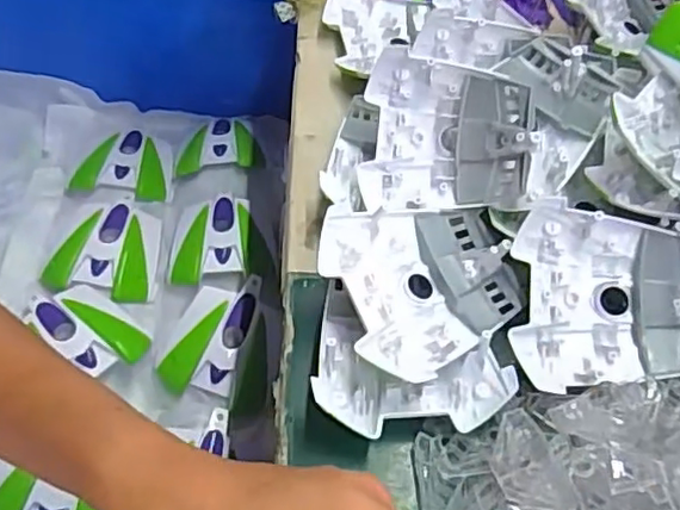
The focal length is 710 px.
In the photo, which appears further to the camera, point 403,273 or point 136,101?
point 136,101

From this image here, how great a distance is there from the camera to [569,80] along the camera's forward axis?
43.8 centimetres

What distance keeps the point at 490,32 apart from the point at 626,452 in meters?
0.27

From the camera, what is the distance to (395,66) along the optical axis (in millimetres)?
431

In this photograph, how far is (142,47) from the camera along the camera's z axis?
0.70 metres

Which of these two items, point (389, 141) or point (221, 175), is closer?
point (389, 141)

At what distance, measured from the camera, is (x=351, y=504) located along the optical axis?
0.23 meters

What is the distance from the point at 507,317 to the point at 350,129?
0.549 ft

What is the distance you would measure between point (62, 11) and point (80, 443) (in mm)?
535

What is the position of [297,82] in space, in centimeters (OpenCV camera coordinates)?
(-3.2, -12.9, 52.2)

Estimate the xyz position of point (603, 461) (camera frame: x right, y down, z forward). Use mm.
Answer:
(124, 97, 339)

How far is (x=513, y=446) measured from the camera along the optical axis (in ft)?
1.18

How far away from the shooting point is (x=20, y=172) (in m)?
0.69

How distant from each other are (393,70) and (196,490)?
0.942 feet

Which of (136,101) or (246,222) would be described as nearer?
(246,222)

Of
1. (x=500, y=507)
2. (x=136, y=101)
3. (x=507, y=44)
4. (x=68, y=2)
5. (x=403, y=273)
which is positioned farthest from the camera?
(x=136, y=101)

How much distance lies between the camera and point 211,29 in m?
0.68

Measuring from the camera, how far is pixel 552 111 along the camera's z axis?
1.442ft

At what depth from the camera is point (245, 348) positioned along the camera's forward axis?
580 mm

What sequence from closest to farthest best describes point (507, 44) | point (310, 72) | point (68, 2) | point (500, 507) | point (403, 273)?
point (500, 507), point (403, 273), point (507, 44), point (310, 72), point (68, 2)

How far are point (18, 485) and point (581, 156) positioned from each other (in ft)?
1.51

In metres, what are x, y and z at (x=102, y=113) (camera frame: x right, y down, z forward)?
(-0.260, -0.155, 0.765)

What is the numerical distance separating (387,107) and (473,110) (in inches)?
2.09
